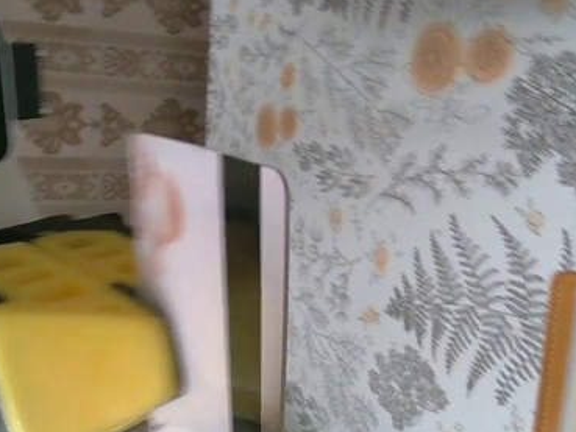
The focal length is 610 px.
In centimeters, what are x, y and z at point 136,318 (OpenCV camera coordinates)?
(-2.9, 1.9, 11.3)

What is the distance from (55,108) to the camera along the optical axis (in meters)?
0.66

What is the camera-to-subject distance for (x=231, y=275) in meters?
0.09

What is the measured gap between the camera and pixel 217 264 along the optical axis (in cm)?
9.4

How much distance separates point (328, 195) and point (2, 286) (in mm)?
350

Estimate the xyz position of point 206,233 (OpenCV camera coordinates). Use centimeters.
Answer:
(-1.3, 0.3, 9.5)

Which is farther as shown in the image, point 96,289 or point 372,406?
point 372,406

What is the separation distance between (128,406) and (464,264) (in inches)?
10.36

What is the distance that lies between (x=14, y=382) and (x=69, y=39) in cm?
61.4

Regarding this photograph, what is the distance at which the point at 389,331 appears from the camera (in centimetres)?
40.3

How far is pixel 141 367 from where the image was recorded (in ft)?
0.37

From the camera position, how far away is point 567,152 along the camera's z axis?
0.938 ft

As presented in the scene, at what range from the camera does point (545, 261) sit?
0.974 ft

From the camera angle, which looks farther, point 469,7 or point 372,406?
point 372,406

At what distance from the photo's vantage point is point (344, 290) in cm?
44.8

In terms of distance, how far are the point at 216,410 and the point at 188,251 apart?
28 mm

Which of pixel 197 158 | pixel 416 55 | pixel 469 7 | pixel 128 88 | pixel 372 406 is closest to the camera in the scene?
pixel 197 158

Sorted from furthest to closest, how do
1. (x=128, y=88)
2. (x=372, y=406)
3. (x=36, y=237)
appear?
(x=128, y=88) → (x=372, y=406) → (x=36, y=237)

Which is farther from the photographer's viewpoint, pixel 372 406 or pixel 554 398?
pixel 372 406

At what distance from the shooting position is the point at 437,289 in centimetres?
36.2

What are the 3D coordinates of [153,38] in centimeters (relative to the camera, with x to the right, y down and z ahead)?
(-15.5, -20.4, 69.8)

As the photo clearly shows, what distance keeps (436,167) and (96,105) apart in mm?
450

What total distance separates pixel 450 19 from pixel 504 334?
176mm
